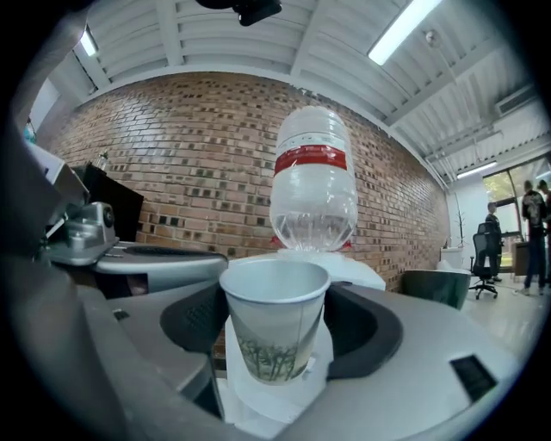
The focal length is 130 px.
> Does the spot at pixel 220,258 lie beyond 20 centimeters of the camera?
No
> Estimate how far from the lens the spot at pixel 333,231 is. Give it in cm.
26.4 centimeters
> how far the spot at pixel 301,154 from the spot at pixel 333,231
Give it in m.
0.189 meters
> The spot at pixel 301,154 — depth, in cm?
28.2 centimeters
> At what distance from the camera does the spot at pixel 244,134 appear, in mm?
775 millimeters
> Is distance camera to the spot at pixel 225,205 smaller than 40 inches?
Yes
